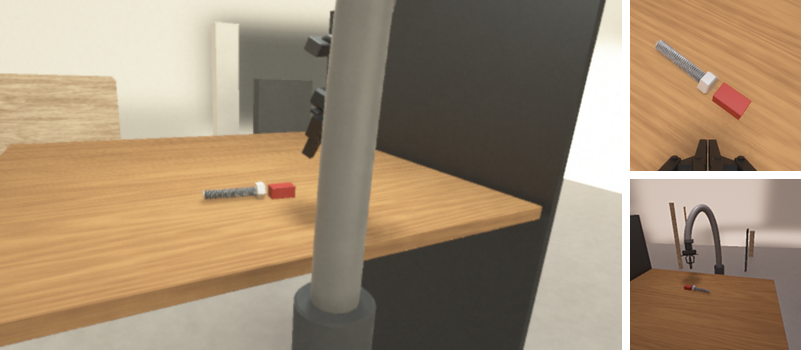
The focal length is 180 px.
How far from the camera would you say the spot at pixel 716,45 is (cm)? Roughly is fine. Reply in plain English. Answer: That's 34 centimetres.
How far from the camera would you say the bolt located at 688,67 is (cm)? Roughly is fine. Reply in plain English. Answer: That's 29 centimetres.
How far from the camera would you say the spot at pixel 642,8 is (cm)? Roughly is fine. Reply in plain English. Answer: That's 36 centimetres.
